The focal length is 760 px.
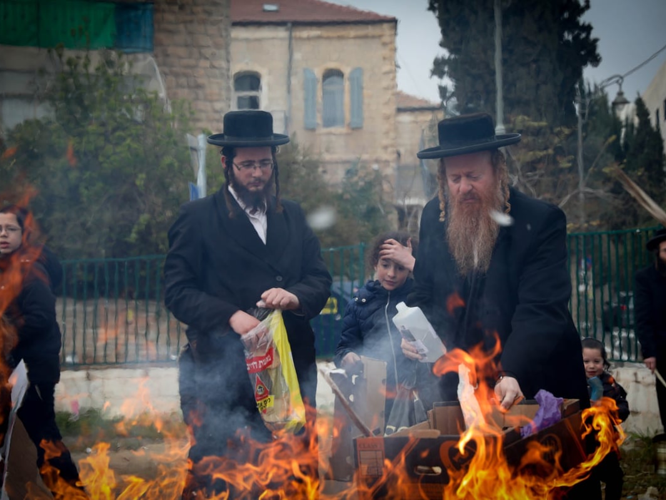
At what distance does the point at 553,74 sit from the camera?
2054cm

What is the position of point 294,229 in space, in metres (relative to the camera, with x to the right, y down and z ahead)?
(-0.23, -0.12, 4.43)

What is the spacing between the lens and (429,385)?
4.34 metres

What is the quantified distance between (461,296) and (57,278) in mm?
3132

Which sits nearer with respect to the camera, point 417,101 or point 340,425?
point 340,425

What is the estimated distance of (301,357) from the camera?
4238 millimetres

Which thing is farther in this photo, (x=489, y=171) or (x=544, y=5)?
(x=544, y=5)

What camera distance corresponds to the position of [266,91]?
25.3 meters

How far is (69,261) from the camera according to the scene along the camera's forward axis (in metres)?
9.74

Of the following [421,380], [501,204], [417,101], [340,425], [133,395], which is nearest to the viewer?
[501,204]

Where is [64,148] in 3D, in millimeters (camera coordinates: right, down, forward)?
(-4753, -1795, 13436)

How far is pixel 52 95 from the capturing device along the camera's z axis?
1427 cm

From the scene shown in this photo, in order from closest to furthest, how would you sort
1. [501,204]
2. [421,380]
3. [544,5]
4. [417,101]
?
[501,204] < [421,380] < [544,5] < [417,101]

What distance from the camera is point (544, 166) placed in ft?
66.5

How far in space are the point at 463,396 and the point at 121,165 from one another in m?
11.3

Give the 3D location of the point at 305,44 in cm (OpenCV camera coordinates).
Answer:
(-92, -685, 2528)

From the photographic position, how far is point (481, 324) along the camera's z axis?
12.0ft

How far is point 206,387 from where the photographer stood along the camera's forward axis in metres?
4.06

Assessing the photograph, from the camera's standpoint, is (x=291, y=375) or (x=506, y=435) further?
(x=291, y=375)

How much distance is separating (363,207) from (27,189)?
39.7ft

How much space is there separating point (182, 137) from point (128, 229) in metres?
2.34

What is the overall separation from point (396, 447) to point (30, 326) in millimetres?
3134

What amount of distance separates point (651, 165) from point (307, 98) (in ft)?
48.9
